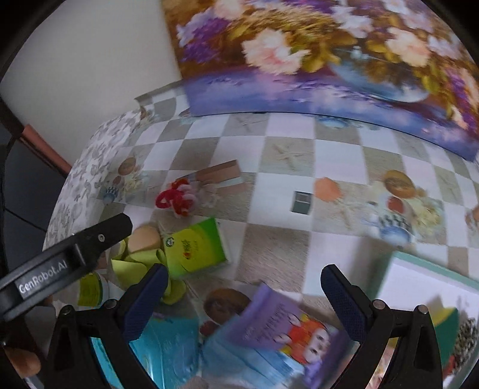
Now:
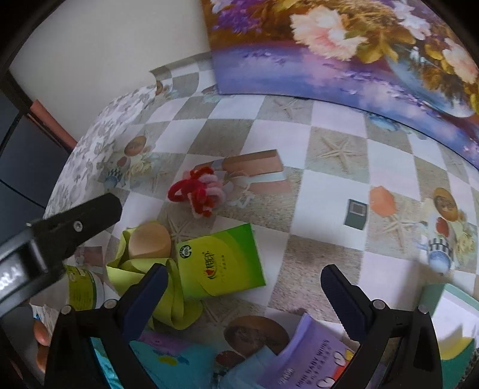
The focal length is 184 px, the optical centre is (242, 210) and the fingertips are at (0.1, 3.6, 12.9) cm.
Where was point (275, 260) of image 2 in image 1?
[237, 243]
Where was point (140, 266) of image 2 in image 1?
[137, 257]
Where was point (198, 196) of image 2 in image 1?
[176, 201]
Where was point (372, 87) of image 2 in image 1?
[319, 93]
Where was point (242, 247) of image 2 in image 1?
[209, 234]
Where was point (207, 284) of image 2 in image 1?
[185, 263]
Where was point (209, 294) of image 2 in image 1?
[187, 271]
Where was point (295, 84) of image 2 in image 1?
[253, 101]
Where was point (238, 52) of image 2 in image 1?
[204, 79]
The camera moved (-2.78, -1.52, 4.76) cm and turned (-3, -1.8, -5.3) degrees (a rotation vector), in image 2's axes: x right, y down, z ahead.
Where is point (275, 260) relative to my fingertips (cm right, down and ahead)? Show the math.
Same point in image 1: (237, 243)
Lens distortion: small
Without the rotation = (237, 243) rotated by (3, 1.8, 5.3) degrees = (240, 233)
Disparity in x = 240 - 275 = -35 px
Pixels from centre = 240 - 242 = -2 px
Depth = (focal length · move right - pixels from centre · move ahead) / disparity = (184 · (-2.78) - (-2) · 4.76) / (-35) = (-511.52 - (-9.52)) / (-35) = -502 / (-35) = 14.3 cm
Right of the camera = (x - centre x) · depth / focal length = (275 - 242) · 14.3 / 184 = 2.6 cm
Down from the camera = (y - centre y) · depth / focal length = (260 - 210) · 14.3 / 184 = 3.9 cm
Offset = (right, down, depth) - fingertips = (2.6, 3.9, 14.3) - (0.1, 3.6, 12.9) = (2.5, 0.3, 1.4) cm
Would the fingertips close on that exact spot? maybe
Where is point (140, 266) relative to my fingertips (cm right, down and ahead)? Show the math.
Same point in image 1: (137, 257)
Lens distortion: significant, but it mostly cancels in the depth
Without the rotation = (137, 257) rotated by (3, 1.8, 5.3) degrees = (142, 237)
Disparity in y = 237 - 266 = -29 px
Pixels from centre = 237 - 210 = 27 px
Depth = (focal length · move down - pixels from centre · move ahead) / disparity = (184 · (-1.52) - 27 · 4.76) / (-29) = (-279.68 - 128.52) / (-29) = -408.2 / (-29) = 14.1 cm
Right of the camera ≈ -9.1 cm
Down from the camera ≈ 4.9 cm
Offset = (right, down, depth) - fingertips = (-9.1, 4.9, 14.1) - (0.1, 3.6, 12.9) = (-9.2, 1.3, 1.2) cm
Would the fingertips close on that exact spot? no
